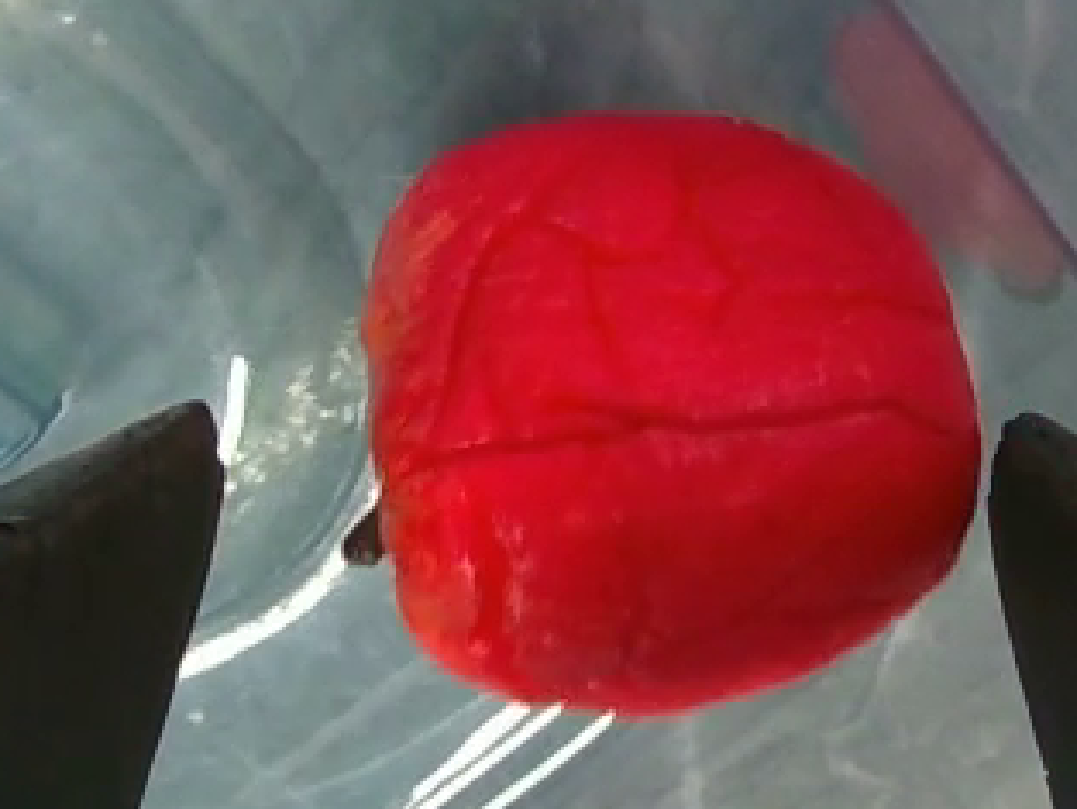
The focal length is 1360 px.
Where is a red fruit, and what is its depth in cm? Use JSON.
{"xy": [679, 442], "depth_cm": 12.1}
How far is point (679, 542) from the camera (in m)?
0.12
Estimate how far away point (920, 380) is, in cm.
13.0
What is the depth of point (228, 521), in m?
0.19
